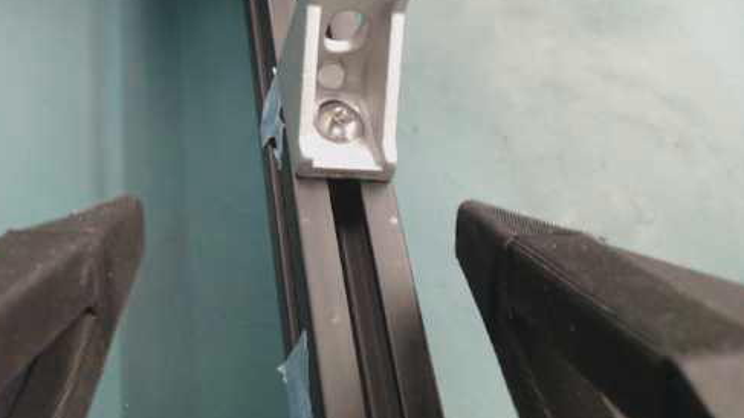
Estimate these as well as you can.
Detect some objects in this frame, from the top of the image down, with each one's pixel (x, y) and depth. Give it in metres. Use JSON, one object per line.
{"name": "silver screw", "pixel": [336, 121], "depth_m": 0.185}
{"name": "blue tape piece", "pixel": [271, 124], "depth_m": 0.197}

